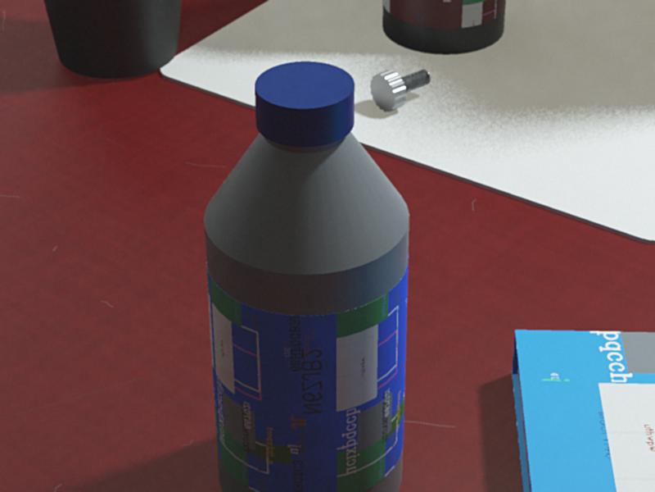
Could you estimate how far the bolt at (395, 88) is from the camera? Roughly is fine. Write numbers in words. seventy-six centimetres
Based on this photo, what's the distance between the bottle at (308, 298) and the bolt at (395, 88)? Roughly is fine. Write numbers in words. thirty centimetres
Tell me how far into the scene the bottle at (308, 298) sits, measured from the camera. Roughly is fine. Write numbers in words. forty-eight centimetres
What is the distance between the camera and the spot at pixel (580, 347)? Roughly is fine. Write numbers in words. fifty-nine centimetres
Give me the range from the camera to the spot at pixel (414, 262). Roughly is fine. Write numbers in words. sixty-seven centimetres
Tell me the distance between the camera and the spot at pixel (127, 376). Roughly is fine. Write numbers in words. sixty-one centimetres
